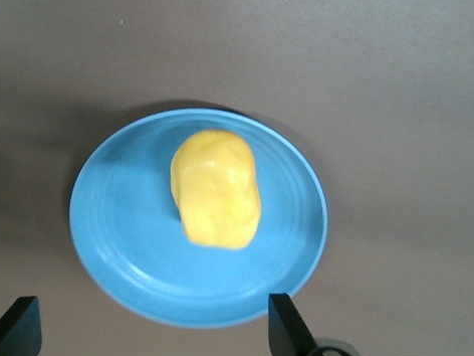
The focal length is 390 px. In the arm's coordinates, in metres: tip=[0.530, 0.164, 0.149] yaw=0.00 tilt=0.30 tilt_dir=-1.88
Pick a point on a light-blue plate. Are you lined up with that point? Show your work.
Light-blue plate: pixel (134, 248)
Where the gripper would land: (176, 190)
Offset right in the picture ≈ -0.041 m
Offset up in the picture ≈ -0.078 m
Picture right, in the arm's axes = (cos(yaw), sin(yaw)) = (cos(0.00), sin(0.00)) = (1.000, 0.000)
Picture up, in the arm's axes = (-sin(yaw), cos(yaw)) = (0.000, 1.000)
Move = offset right · picture right + offset up · picture up = -0.041 · (1.000, 0.000) + (-0.078) · (0.000, 1.000) = (-0.041, -0.078) m
Goal = tip + move = (0.530, 0.164) + (-0.041, -0.078) = (0.489, 0.086) m
Distance to move = √((-0.041)² + (-0.078)²) = 0.088 m
Lined up (within 0.02 m)? 0.088 ≥ 0.02, so no
